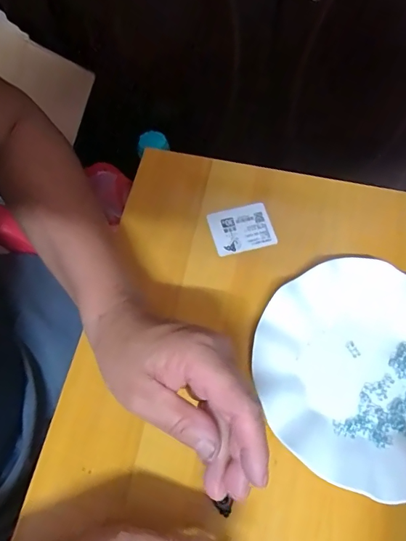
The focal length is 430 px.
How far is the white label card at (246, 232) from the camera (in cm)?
42.6
